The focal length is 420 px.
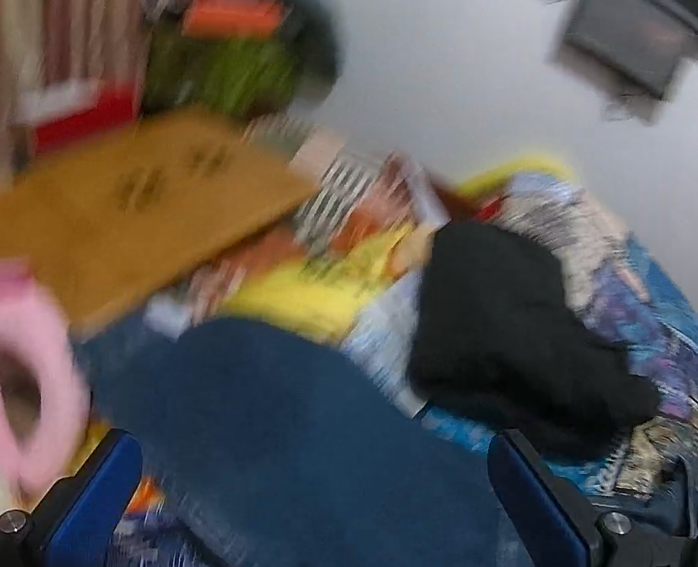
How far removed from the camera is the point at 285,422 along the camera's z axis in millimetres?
237

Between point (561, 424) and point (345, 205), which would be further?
point (345, 205)

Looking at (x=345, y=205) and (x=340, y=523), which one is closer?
(x=340, y=523)

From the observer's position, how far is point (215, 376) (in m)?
0.262

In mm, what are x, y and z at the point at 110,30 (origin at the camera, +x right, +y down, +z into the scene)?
(-760, -868, 1030)

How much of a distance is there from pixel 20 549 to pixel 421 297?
0.383 metres

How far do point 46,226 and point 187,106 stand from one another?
0.986 meters

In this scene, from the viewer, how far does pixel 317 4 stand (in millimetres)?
1140

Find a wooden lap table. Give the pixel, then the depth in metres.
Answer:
(123, 211), 0.451 metres

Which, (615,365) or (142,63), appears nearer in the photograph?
(615,365)

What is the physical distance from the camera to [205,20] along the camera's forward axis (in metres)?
0.977

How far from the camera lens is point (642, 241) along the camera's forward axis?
1.235m

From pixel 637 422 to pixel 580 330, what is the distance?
11.4 cm

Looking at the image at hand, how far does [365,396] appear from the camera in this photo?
0.272m

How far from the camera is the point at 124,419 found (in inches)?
9.41

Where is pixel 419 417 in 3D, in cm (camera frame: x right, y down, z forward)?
(6.3, 11.6, 34.8)

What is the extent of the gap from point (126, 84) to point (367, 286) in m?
1.330

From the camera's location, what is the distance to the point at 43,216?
405 millimetres
